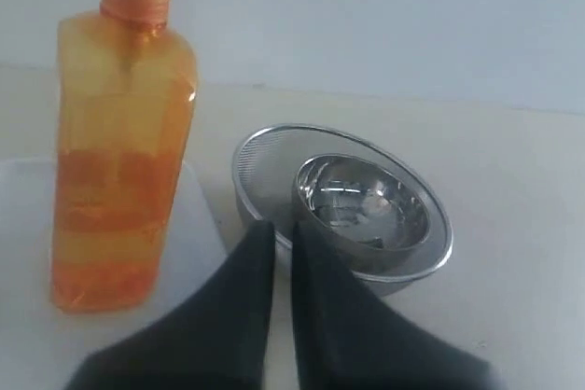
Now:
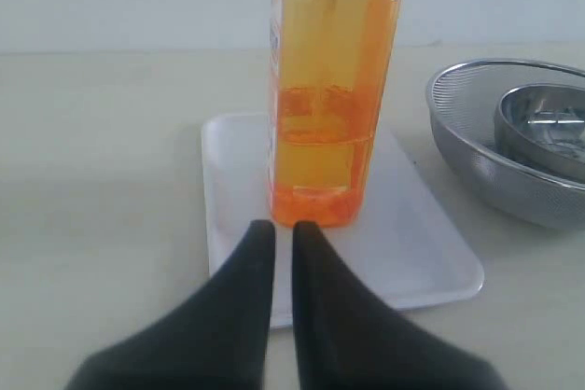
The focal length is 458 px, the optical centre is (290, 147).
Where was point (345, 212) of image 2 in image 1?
[136, 291]
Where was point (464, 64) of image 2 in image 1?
[269, 129]
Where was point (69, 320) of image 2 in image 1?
out of view
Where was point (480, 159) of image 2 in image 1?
hidden
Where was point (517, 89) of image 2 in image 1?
[314, 158]
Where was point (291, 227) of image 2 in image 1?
[72, 311]
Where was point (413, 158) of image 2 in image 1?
[219, 218]
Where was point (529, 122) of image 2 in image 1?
[322, 190]
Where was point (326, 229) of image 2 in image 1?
[113, 311]
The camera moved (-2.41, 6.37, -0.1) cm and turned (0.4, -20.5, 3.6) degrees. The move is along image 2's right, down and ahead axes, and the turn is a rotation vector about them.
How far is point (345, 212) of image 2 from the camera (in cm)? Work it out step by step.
Same point in image 1: (136, 291)
Lens distortion: small
With the camera's turn undone = (136, 291) rotated by (-0.4, 20.5, -3.6) degrees = (314, 291)
Parallax in y = 291 − 212 = 79 px
Pixels from centre = 291 − 147 = 144 px
Depth = (focal length × move down − pixels from centre × move ahead) / parallax = (458 × 6.37 − 144 × (-0.1)) / 79 = (2917.46 − (-14.4)) / 79 = 2931.86 / 79 = 37.1 cm
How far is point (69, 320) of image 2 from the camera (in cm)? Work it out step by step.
Same point in image 1: out of view, so can't triangulate
Depth by eye ≈ 29.8 cm
